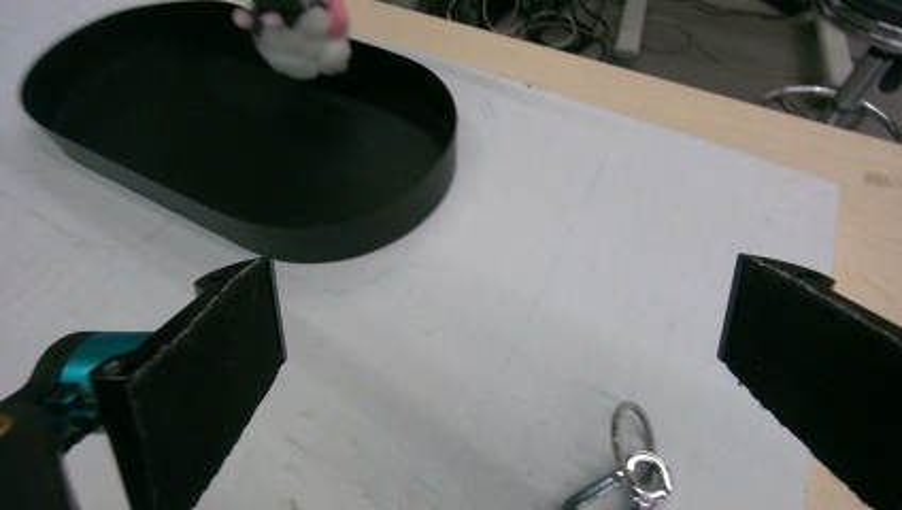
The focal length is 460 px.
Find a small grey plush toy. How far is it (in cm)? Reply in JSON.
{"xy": [298, 26], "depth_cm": 25.4}
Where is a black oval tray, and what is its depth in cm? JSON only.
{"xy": [305, 164], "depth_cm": 28.5}
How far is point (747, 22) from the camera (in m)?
1.562
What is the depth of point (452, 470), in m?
0.182
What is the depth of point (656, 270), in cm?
23.6
